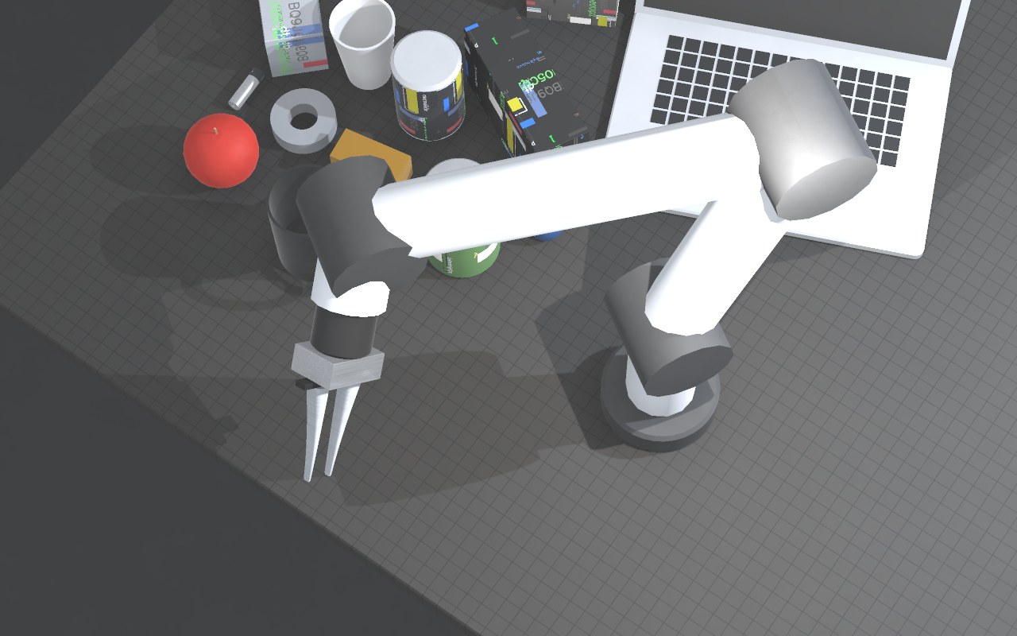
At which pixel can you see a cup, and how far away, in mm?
(364,40), 2278 mm

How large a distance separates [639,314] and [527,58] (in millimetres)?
370

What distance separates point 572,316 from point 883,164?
370mm

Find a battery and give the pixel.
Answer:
(246, 88)

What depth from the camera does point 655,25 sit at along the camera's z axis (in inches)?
90.30

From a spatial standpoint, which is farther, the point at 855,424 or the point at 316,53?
the point at 316,53

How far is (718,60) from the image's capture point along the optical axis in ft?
7.456

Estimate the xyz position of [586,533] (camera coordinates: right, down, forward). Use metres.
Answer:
(0.077, 0.211, 2.064)

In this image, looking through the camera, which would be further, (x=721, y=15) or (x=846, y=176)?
(x=721, y=15)

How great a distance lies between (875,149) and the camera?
2.223 m

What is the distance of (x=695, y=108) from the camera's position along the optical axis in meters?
2.248

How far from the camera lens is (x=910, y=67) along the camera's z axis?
2.266m

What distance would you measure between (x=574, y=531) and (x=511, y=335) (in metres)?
0.220

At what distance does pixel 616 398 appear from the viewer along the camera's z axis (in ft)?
6.840

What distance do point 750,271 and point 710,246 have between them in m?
0.046

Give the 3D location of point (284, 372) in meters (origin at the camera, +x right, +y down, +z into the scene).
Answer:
(-0.228, 0.055, 2.141)

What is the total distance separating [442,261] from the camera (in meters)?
2.154

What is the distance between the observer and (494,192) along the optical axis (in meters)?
1.791

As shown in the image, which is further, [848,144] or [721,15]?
[721,15]
